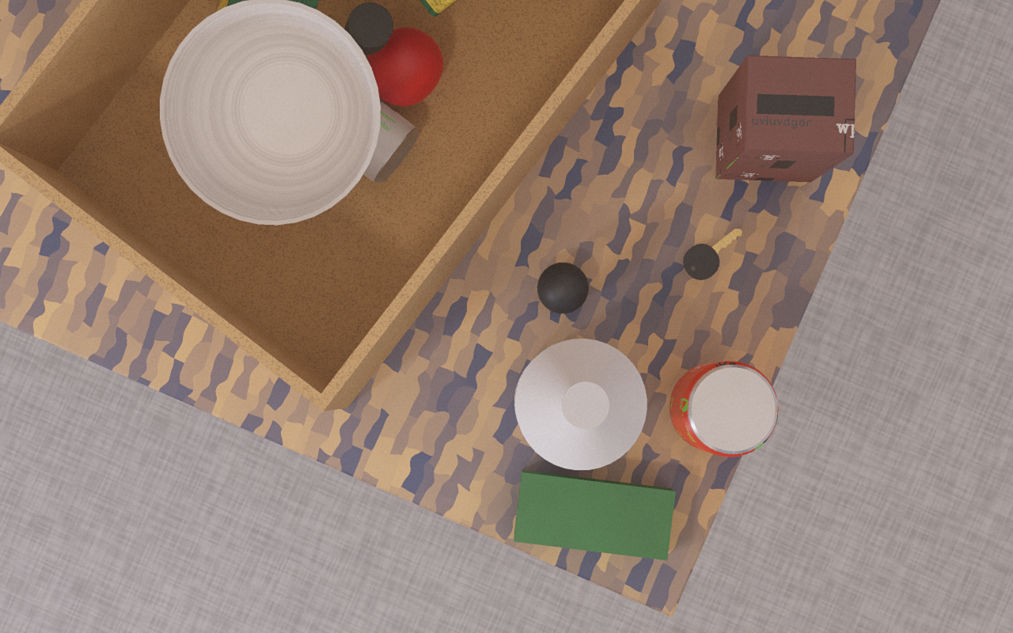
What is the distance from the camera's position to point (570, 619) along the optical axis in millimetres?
2316

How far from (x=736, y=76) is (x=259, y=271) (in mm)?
403

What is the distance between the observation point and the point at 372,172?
1.624 m

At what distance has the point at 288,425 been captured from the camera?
166.2 centimetres

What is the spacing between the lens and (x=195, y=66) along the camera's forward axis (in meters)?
1.501

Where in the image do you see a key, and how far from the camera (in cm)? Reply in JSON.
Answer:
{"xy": [707, 257], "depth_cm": 166.3}

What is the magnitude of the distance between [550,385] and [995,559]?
107.3 centimetres

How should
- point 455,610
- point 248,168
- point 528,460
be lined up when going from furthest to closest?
point 455,610, point 528,460, point 248,168

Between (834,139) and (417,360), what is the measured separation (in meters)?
0.388

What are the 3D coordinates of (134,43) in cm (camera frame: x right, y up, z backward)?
(-28.0, 20.5, -161.1)

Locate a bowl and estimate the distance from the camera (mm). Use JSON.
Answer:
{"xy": [270, 111], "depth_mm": 1529}

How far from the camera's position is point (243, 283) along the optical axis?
5.453ft

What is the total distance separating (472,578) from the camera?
2.317 m

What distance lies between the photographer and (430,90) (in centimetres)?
163.0

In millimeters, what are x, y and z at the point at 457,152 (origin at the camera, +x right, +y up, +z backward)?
(-38, 128, -1665)

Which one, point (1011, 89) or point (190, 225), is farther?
point (1011, 89)

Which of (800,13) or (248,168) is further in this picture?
(800,13)

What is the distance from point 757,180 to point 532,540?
1.084 feet

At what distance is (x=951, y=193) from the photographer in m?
2.331
